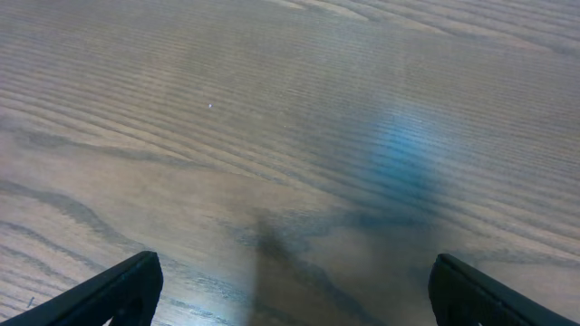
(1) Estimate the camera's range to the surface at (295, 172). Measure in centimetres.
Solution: 20.7 centimeters
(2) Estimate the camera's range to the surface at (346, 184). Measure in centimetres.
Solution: 20.2 centimeters
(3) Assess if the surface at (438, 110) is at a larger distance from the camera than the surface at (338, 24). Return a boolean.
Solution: false
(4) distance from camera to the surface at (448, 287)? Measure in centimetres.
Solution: 8.4 centimeters
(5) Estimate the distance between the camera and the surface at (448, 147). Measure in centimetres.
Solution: 21.3 centimeters
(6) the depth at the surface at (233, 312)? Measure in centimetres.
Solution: 17.0 centimeters
